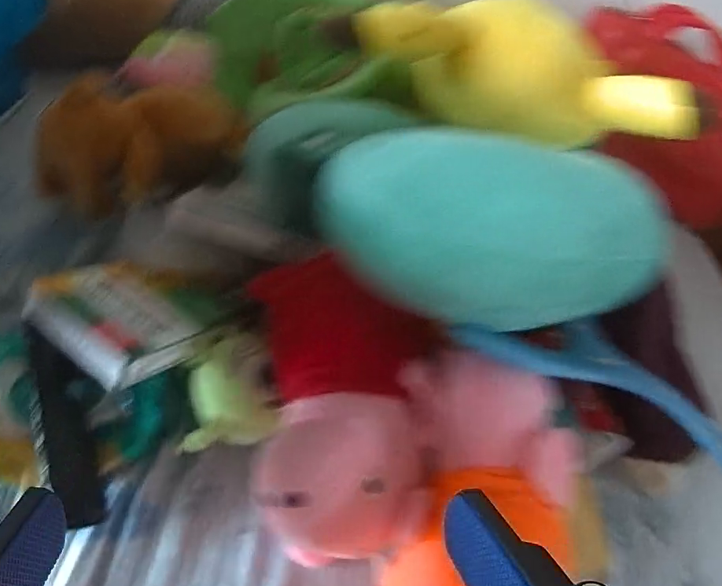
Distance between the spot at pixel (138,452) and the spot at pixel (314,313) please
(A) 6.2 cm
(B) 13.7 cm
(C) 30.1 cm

B

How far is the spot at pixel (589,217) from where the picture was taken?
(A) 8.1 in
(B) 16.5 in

A

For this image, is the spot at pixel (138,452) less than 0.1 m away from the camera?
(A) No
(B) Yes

A

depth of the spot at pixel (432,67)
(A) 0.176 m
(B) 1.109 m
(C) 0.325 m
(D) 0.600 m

C

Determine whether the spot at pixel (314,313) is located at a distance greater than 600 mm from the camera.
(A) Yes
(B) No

B

